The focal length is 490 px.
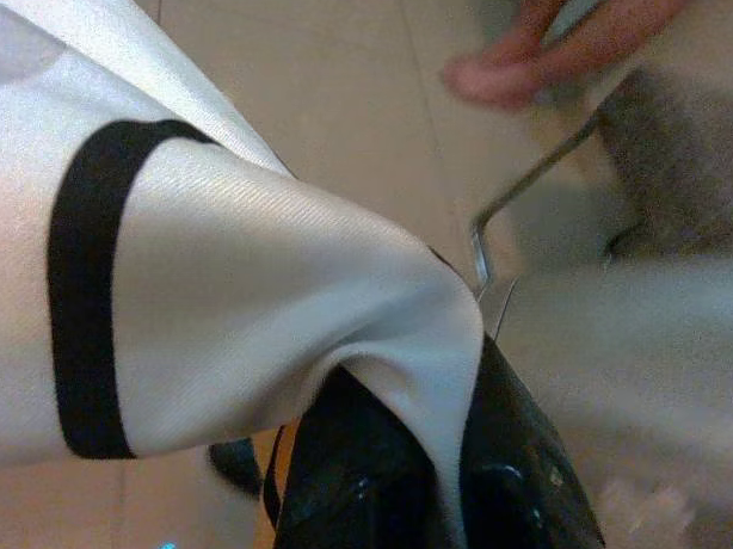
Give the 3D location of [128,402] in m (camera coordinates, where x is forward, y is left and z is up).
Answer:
(0.061, 0.030, -0.016)

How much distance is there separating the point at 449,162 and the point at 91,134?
35.18 inches

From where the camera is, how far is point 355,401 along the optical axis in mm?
62

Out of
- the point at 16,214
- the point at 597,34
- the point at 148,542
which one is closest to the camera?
the point at 16,214

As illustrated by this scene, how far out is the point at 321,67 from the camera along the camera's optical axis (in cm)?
89.4

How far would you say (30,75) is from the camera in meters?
0.066

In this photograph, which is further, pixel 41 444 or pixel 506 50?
pixel 506 50

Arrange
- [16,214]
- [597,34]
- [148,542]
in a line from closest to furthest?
[16,214] → [148,542] → [597,34]

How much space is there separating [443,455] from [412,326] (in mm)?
16

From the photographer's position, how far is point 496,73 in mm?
982

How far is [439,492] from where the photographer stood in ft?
0.194

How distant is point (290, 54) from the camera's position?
883 mm

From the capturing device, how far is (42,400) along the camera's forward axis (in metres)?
0.061

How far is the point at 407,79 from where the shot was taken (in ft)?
3.159

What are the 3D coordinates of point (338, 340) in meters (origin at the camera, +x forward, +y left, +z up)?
(0.063, 0.004, -0.009)

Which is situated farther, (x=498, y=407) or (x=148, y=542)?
(x=148, y=542)

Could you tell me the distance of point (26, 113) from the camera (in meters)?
0.061

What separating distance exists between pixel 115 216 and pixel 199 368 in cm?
2.1

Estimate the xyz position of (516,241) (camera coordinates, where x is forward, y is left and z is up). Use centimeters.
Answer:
(89.0, -27.7, 6.0)

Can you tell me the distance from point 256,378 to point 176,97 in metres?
0.057

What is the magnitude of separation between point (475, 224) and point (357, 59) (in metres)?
0.397
